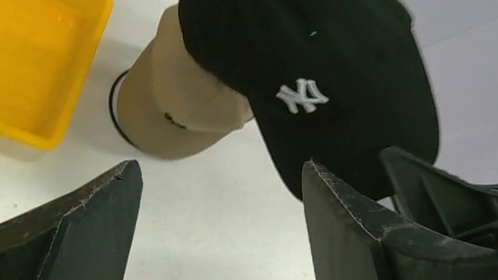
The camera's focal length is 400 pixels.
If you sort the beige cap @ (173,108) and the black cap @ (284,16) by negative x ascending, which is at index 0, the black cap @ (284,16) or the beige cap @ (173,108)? the black cap
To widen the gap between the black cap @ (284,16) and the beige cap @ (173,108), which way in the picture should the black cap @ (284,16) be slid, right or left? right
